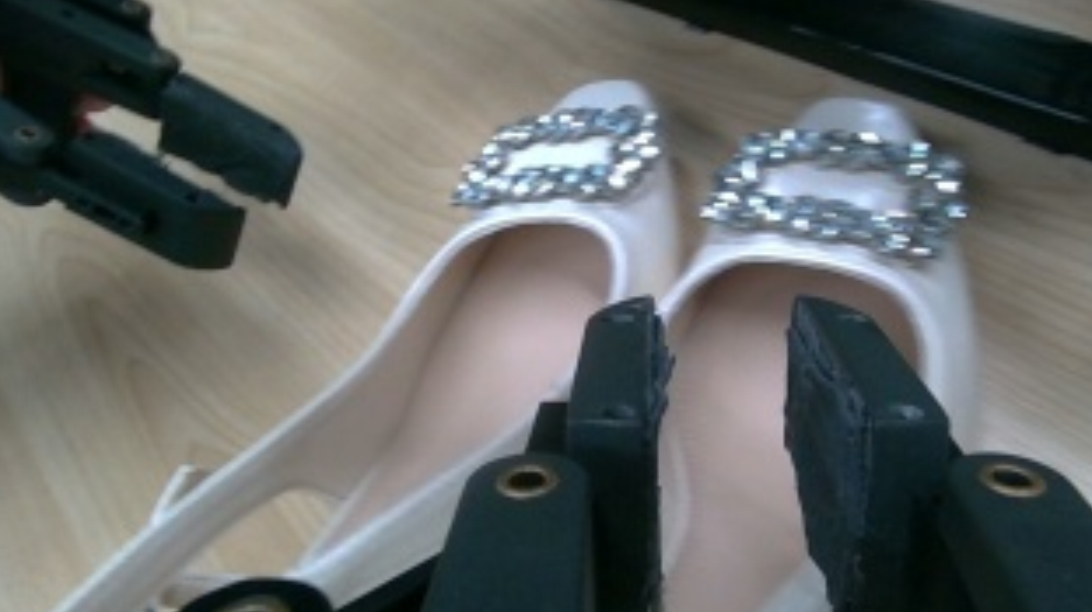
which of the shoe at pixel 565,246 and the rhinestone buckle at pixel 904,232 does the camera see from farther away The shoe.
